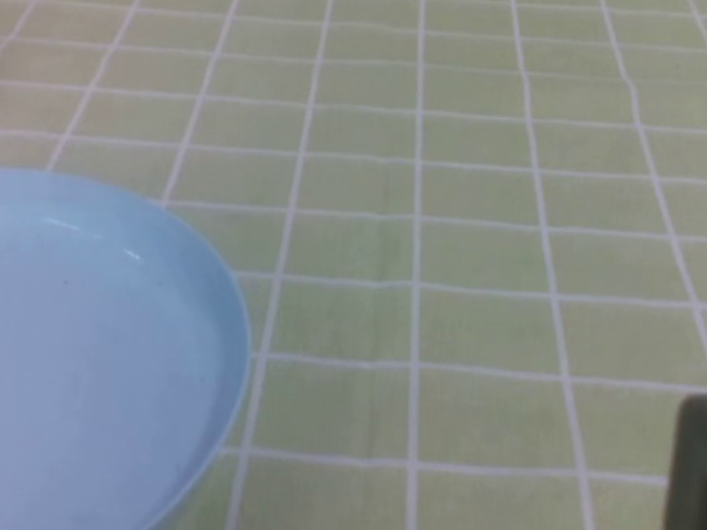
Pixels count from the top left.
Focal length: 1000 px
What's the camera depth reading for the spot at pixel [353, 35]? A rough figure will do. Answer in a sentence. The estimated depth of the spot at pixel [353, 35] from the camera is 54 cm.
What's the camera depth reading for the spot at pixel [365, 250]? A rough figure will do. Answer in a sentence. The estimated depth of the spot at pixel [365, 250] from the camera is 39 cm.
What's the camera depth reading for the spot at pixel [581, 204]? A rough figure will do. Answer in a sentence. The estimated depth of the spot at pixel [581, 204] from the camera is 42 cm.
What's the camera depth reading for the blue plate seen at [15, 399]? A rough figure will do. Answer in a sentence. The estimated depth of the blue plate seen at [15, 399] from the camera is 32 cm.
What's the camera depth reading for the spot at pixel [305, 0]? A rough figure will do. Answer in a sentence. The estimated depth of the spot at pixel [305, 0] from the camera is 57 cm.
What's the camera depth reading for the spot at pixel [482, 126]? A rough figure will do. Answer in a sentence. The estimated depth of the spot at pixel [482, 126] from the camera is 47 cm.
For this image, determine the depth of the spot at pixel [37, 413]. A rough figure will do. Answer in a sentence. From the viewpoint of this photo, the spot at pixel [37, 413] is 31 cm away.
